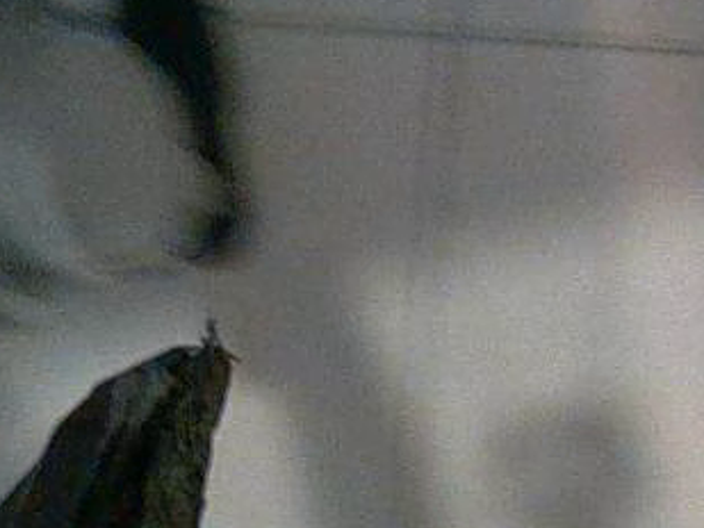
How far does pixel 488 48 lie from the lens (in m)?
0.64

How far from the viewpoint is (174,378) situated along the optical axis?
0.10 meters

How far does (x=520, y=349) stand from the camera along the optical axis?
2.321ft

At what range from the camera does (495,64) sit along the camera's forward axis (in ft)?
2.10

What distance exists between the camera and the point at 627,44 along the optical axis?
0.64 meters

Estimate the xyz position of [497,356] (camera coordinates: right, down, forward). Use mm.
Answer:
(113, 71, 709)

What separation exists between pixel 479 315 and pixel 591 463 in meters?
0.17

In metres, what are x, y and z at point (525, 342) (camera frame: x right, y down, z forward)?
(0.134, 0.060, 0.706)

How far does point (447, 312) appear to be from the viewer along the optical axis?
694 millimetres

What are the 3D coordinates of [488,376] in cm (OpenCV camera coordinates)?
(10.7, 8.8, 71.4)

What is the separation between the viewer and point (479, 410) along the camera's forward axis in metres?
0.72

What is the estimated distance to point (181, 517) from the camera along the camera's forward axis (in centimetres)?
9.9

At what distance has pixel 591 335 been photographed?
0.71 metres

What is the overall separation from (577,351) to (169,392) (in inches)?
25.49
